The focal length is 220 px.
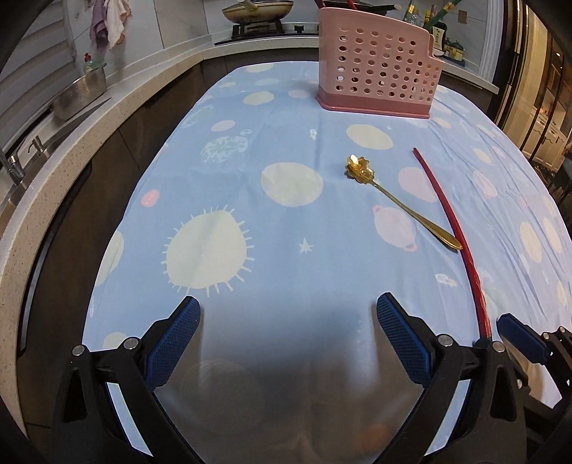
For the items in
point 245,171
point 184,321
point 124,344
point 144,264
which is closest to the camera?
point 124,344

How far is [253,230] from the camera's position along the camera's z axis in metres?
0.15

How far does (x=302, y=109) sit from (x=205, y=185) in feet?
0.56

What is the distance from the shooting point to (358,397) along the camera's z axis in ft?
0.29

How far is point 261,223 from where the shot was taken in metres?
0.15

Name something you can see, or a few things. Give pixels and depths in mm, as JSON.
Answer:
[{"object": "gold spoon", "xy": [360, 170], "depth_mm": 170}]

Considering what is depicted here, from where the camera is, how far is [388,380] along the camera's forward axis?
9.2 cm

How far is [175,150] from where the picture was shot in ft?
0.72

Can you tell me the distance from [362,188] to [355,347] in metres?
0.12

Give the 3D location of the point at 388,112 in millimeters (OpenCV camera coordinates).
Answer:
(144, -169, 253)

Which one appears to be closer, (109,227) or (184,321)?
(184,321)

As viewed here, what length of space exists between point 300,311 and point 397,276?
0.07 metres

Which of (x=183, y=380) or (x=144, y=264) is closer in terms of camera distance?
(x=183, y=380)

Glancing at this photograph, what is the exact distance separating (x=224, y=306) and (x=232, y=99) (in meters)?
0.31

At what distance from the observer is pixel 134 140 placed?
13.30 inches

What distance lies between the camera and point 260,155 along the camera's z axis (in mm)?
198

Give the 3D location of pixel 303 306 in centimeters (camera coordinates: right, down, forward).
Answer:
(1.0, 4.3, 12.1)

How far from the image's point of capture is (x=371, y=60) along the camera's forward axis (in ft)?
0.64
